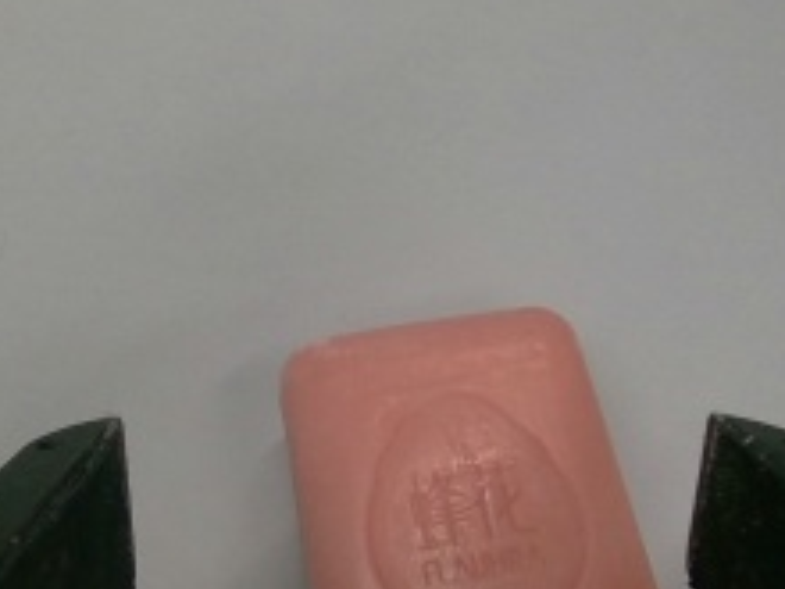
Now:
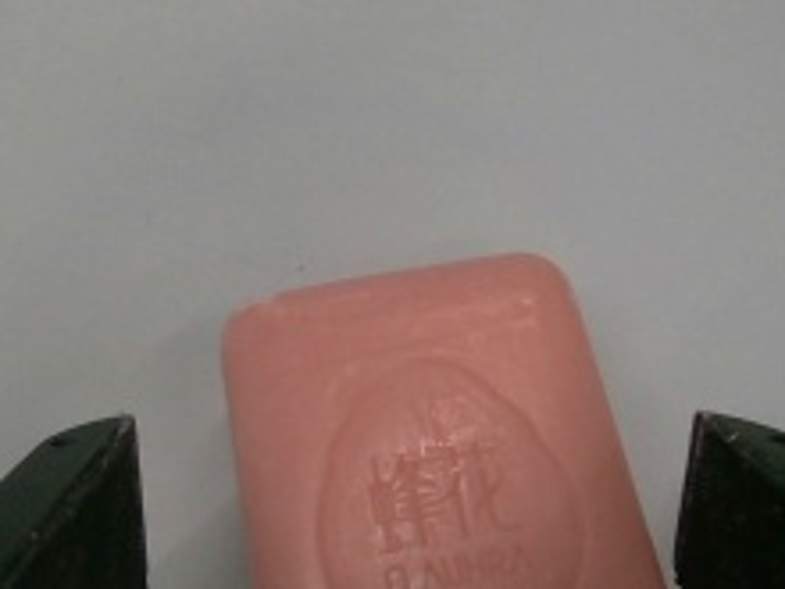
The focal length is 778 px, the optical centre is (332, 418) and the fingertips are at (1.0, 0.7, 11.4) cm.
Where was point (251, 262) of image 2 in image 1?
[300, 311]
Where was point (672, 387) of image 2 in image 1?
[668, 419]
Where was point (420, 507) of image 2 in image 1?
[452, 513]
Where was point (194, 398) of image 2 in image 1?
[251, 425]
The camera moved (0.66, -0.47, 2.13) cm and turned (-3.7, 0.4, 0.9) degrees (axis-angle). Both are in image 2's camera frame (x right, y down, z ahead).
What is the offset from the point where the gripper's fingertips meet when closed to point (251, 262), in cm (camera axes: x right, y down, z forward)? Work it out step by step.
Same point in image 1: (300, 311)
Lens distortion: small
Corrected for the turn = (300, 311) rotated by (3.7, -0.4, -0.9) degrees = (292, 260)
Parallax in x = 292 − 251 = 41 px
Pixels from centre = 292 − 332 = -40 px
Depth = (focal length × move right − pixels from centre × move ahead) ÷ parallax = (778 × 0.66 − (-40) × 2.13) ÷ 41 = (513.48 − (-85.2)) ÷ 41 = 598.68 ÷ 41 = 14.6 cm
Right of the camera = (x − centre x) × depth ÷ focal length = (251 − 332) × 14.6 ÷ 778 = -1.5 cm
Down from the camera = (y − centre y) × depth ÷ focal length = (262 − 418) × 14.6 ÷ 778 = -2.9 cm
Offset = (right, down, depth) − fingertips = (-1.5, -2.9, 14.6) − (1.0, 0.7, 11.4) = (-2.5, -3.6, 3.2) cm
Would the fingertips close on that exact spot? no
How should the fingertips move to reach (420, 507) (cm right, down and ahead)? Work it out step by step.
Same point in image 1: (452, 513)
Lens distortion: small
Corrected for the turn = (452, 513) rotated by (3.7, -0.4, -0.9) degrees = (447, 460)
Parallax in y = 460 − 507 = -47 px
Pixels from centre = 460 − 418 = 42 px
Depth = (focal length × move down − pixels from centre × move ahead) ÷ parallax = (778 × (-0.47) − 42 × 2.13) ÷ (-47) = (-365.66 − 89.46) ÷ (-47) = -455.12 ÷ (-47) = 9.7 cm
Right of the camera = (x − centre x) × depth ÷ focal length = (420 − 332) × 9.7 ÷ 778 = 1.1 cm
Down from the camera = (y − centre y) × depth ÷ focal length = (507 − 418) × 9.7 ÷ 778 = 1.1 cm
Offset = (right, down, depth) − fingertips = (1.1, 1.1, 9.7) − (1.0, 0.7, 11.4) = (0.1, 0.4, -1.7) cm
Would the fingertips close on that exact spot? yes
